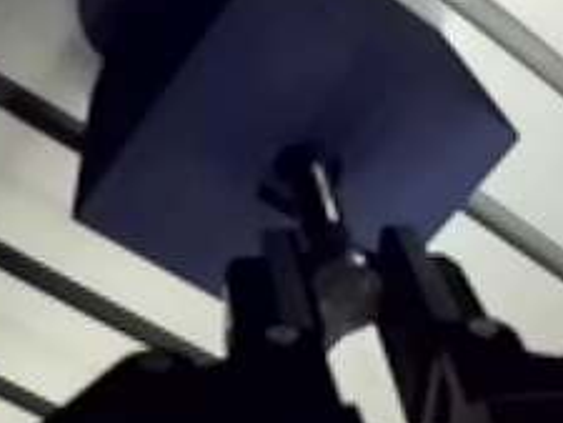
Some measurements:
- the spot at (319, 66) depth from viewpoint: 0.203 metres
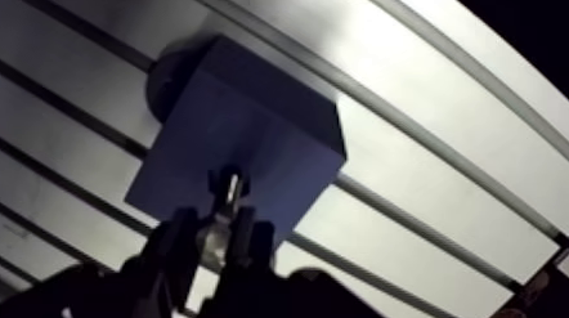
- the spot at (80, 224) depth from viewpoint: 0.312 metres
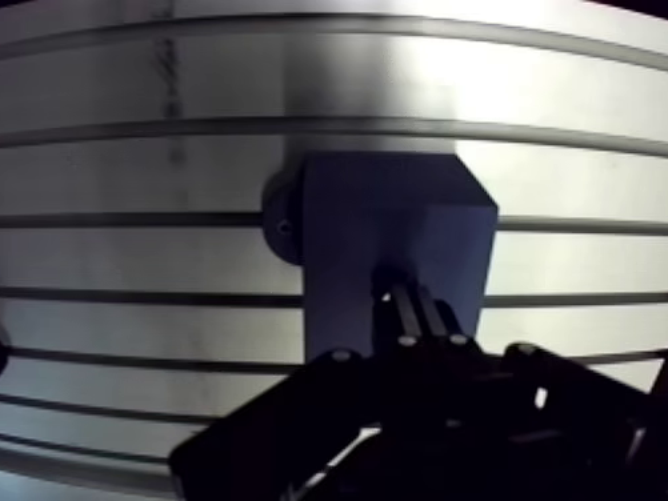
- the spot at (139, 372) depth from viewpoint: 0.311 metres
